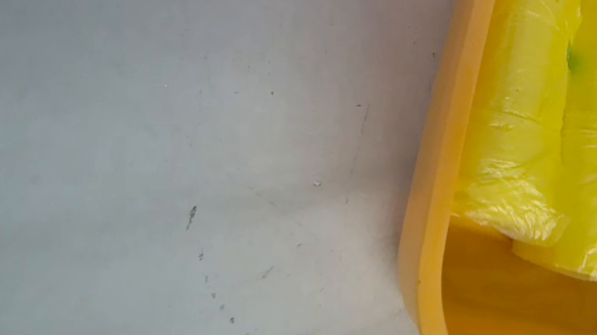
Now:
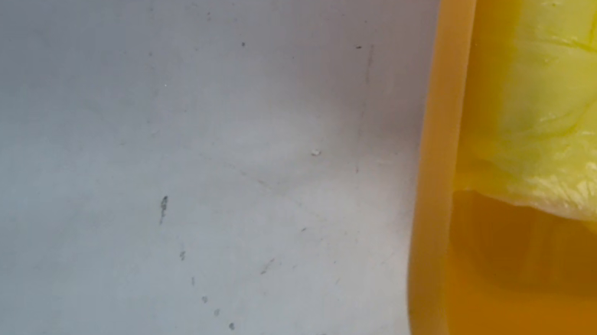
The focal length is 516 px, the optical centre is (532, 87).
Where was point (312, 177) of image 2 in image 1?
[312, 202]
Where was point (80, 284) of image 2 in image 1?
[114, 273]
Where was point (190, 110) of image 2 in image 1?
[224, 140]
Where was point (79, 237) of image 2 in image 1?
[120, 233]
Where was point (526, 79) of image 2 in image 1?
[496, 138]
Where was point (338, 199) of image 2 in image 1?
[330, 222]
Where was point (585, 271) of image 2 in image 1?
[512, 299]
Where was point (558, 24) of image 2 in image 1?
[519, 104]
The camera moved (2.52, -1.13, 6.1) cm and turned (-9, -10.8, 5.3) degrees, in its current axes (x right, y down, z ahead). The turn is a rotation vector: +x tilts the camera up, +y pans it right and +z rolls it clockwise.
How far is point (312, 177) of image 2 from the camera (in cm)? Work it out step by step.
In image 1: (312, 202)
Lens distortion: small, but non-square pixels can throw off triangulation
Depth ≈ 16.4 cm
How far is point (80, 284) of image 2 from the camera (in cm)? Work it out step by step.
In image 1: (114, 273)
Lens distortion: small, but non-square pixels can throw off triangulation
Depth ≈ 14.2 cm
